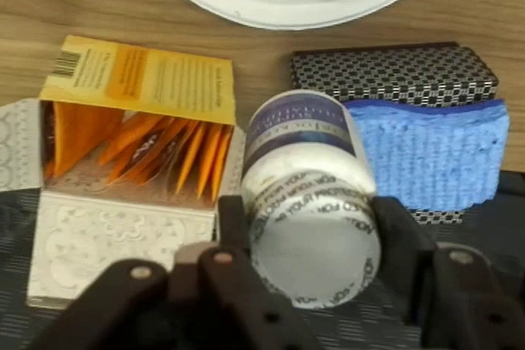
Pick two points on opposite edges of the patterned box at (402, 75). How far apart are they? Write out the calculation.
True size ~ 11.7 cm
Edge pixels: (291, 75), (494, 75)
Size in pixels = 494 - 291 = 203 px
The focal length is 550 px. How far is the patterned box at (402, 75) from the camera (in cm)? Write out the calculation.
Depth = focal length * true size / size in pixels = 550 * 11.7 / 203 = 31.7 cm
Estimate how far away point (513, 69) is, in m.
0.375
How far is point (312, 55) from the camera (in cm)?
35.5
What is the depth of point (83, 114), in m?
0.317
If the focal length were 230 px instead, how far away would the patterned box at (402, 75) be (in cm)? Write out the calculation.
Depth = focal length * true size / size in pixels = 230 * 11.7 / 203 = 13.3 cm
